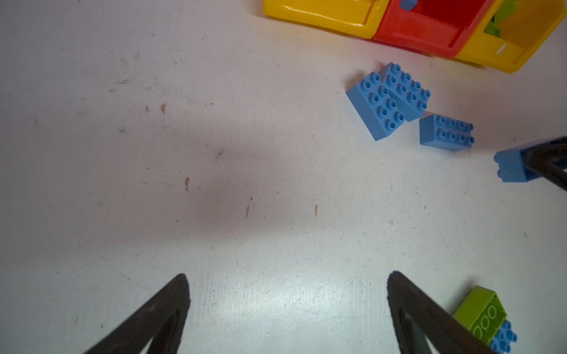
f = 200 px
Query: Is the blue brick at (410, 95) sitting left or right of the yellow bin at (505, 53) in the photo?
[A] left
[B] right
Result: A
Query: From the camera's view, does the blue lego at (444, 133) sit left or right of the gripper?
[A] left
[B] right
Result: B
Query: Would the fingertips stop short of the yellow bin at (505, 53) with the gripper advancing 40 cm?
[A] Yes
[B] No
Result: B
